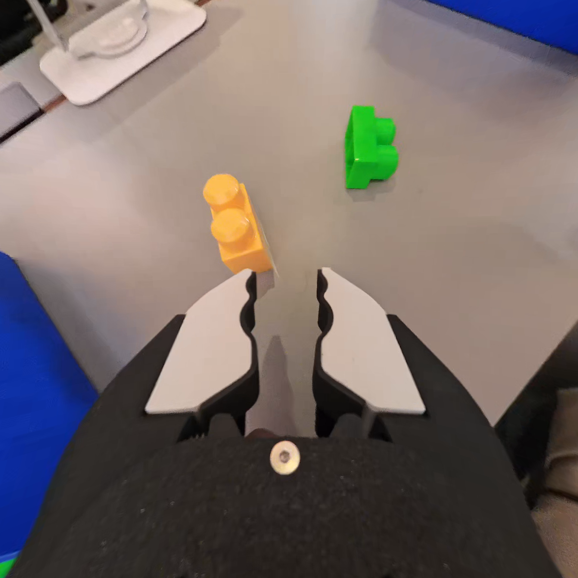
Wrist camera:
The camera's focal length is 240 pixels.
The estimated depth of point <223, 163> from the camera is 0.257 metres.
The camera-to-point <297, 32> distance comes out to 0.312 metres.
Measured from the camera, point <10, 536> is 0.089 metres away.
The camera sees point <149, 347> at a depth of 0.079 metres.
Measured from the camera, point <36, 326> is 0.198 metres away.
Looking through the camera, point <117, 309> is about 0.218 metres away.
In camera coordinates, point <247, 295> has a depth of 0.103 metres.
